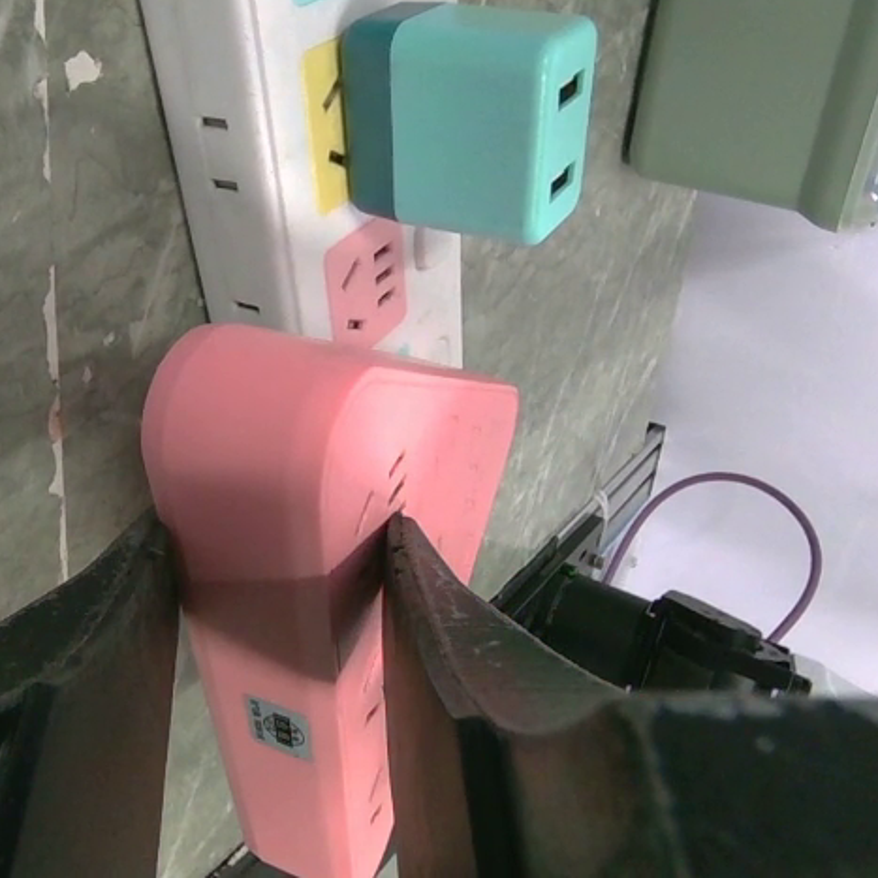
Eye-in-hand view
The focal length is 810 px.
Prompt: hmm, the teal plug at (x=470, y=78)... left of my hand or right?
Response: right

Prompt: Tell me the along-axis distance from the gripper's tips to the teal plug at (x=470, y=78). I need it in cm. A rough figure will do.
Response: 6 cm

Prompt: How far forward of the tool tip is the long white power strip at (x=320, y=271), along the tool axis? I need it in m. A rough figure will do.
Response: 0.06 m

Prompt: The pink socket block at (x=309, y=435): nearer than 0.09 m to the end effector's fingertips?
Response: yes

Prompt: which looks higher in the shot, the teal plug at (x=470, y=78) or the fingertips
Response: the teal plug at (x=470, y=78)

